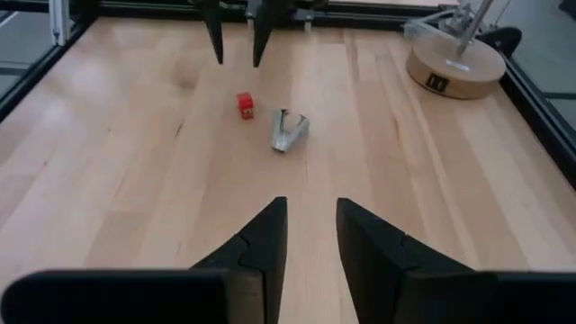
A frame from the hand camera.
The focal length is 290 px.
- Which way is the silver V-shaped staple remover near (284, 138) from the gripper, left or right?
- left
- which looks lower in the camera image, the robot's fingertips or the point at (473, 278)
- the point at (473, 278)
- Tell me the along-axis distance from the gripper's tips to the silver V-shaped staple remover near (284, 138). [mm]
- 250 mm
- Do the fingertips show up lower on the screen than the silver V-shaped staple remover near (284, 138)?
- yes
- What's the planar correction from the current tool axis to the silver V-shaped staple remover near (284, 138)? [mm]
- 13 mm left / 44 mm down
